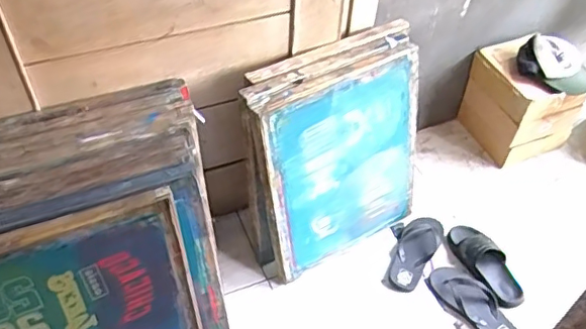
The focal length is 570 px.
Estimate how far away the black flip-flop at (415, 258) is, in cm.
161.4
